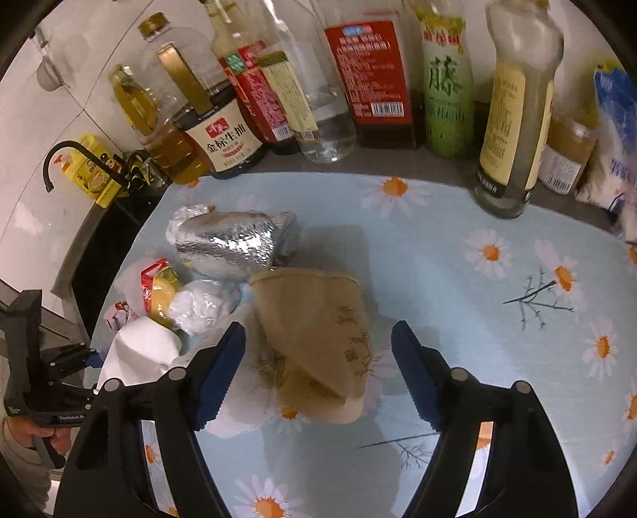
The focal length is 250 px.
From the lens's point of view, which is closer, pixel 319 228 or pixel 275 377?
pixel 275 377

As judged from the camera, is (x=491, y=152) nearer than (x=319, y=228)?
Yes

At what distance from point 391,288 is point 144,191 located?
534 mm

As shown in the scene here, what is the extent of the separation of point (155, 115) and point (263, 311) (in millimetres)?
331

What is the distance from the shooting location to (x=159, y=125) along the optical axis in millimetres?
255

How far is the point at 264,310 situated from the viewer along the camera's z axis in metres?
0.125

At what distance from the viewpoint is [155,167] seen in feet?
1.198

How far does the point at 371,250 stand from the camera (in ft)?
0.608

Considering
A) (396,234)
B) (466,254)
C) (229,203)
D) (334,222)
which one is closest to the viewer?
(466,254)

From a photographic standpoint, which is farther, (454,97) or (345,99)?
(345,99)

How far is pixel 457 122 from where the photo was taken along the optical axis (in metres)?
0.164

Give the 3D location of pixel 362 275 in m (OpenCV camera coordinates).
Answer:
(0.034, 0.008, 0.178)

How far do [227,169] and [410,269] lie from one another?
0.252 meters

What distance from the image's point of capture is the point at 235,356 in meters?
0.103

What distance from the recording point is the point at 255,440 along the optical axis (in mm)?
142

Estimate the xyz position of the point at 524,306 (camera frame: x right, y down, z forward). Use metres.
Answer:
(0.146, 0.029, 0.123)

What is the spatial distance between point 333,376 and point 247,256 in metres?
0.098

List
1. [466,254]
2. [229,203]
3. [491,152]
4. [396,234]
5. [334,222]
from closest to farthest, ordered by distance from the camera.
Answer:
1. [491,152]
2. [466,254]
3. [396,234]
4. [334,222]
5. [229,203]

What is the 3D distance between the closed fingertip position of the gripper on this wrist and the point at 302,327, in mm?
15

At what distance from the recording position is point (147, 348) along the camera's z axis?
0.513ft

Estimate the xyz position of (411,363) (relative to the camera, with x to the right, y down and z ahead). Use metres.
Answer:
(0.039, 0.040, 0.088)

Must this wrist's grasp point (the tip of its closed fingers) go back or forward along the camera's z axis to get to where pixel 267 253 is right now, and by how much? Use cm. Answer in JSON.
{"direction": "forward", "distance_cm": 3.1}

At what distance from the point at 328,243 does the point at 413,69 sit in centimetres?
17.6

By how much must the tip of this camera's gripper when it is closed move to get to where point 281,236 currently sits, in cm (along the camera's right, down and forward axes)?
(-2.4, -5.6, 3.6)

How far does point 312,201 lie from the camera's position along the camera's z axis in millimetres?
229

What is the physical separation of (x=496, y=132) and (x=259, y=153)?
27.0 cm

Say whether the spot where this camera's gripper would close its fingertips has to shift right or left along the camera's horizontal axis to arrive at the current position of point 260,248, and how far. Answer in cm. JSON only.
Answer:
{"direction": "left", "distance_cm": 3.7}
